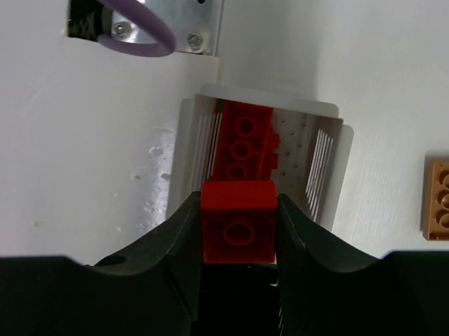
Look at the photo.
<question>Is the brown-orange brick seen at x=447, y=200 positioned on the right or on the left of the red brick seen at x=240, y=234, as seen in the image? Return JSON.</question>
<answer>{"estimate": "right"}</answer>
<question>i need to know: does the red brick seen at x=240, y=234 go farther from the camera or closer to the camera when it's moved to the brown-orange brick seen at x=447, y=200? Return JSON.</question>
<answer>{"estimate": "farther"}</answer>
